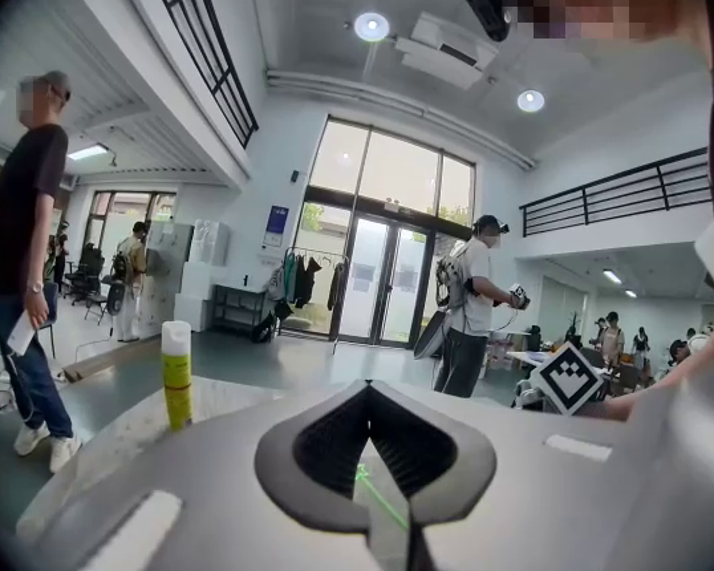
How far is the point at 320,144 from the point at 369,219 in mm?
1775

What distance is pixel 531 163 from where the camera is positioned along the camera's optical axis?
10.722ft

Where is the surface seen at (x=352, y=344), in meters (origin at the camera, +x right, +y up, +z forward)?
(-0.088, -1.072, 3.550)

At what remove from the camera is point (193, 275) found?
2.43m

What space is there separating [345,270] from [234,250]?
1898mm

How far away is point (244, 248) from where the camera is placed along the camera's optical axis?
9.786 ft

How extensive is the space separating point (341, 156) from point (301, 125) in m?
0.96

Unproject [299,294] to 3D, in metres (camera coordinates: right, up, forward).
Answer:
(-0.861, -0.130, 2.929)

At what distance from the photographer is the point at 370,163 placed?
138.88 inches

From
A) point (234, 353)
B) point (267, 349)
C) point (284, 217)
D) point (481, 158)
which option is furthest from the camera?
point (481, 158)

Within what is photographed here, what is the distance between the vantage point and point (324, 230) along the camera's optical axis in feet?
11.27

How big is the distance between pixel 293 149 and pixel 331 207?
1262 mm

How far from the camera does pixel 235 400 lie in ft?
1.52

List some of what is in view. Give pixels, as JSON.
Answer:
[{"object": "stick", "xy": [382, 497]}]

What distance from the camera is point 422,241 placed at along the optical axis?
3735 millimetres

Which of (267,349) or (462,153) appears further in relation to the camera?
(462,153)

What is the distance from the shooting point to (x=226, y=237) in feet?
9.36

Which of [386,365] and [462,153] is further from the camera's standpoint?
[462,153]
